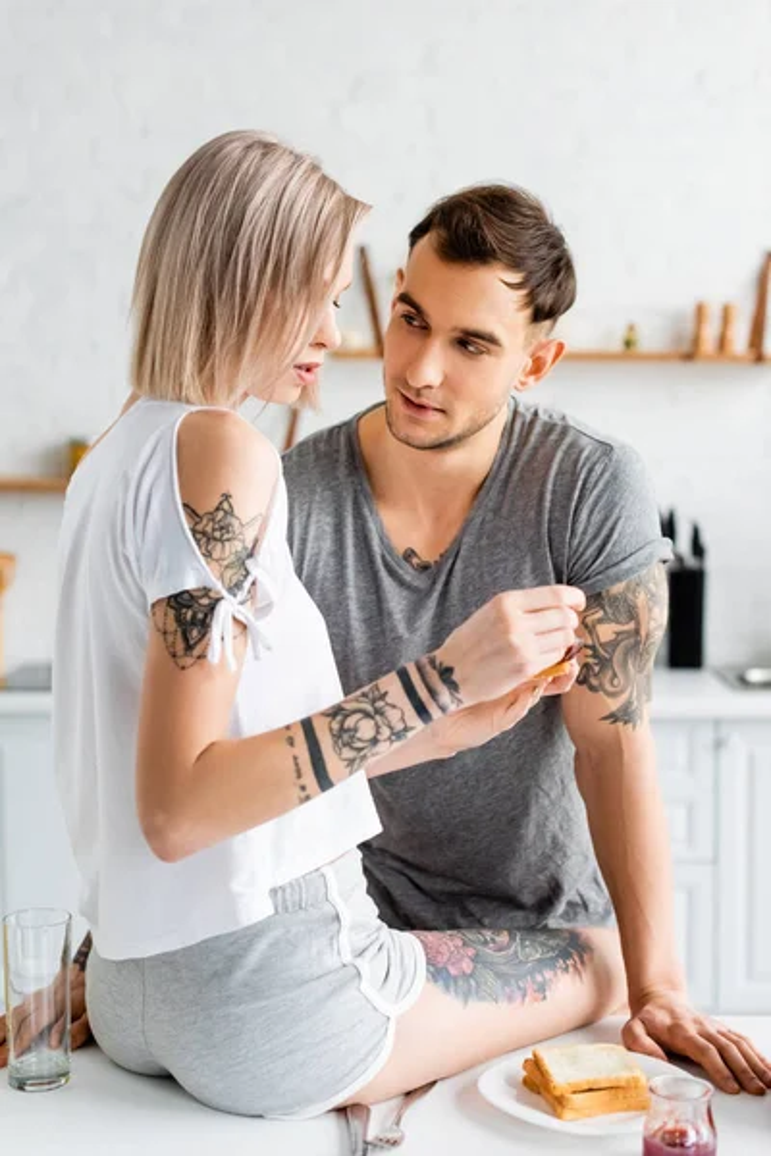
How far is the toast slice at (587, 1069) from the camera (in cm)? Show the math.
Endpoints: (537, 1071), (635, 1062)
Actual size ≈ 9.7 cm
Size in the image = √((635 − 537)² + (1071 − 1062)²) = 98 px
Focal length ≈ 1560 px
Depth = focal length × actual size ÷ size in the image = 1560 × 9.7 ÷ 98 = 154.4 cm
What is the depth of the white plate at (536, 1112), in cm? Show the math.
Endpoints: (478, 1077), (686, 1076)
Actual size ≈ 20.5 cm
Size in the image = √((686 − 478)² + (1077 − 1076)²) = 208 px
Depth = focal length × actual size ÷ size in the image = 1560 × 20.5 ÷ 208 = 153.8 cm
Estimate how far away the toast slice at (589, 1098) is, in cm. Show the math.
Endpoints: (522, 1085), (648, 1104)
Actual size ≈ 12.3 cm
Size in the image = √((648 − 522)² + (1104 − 1085)²) = 127 px
Depth = focal length × actual size ÷ size in the image = 1560 × 12.3 ÷ 127 = 151.1 cm
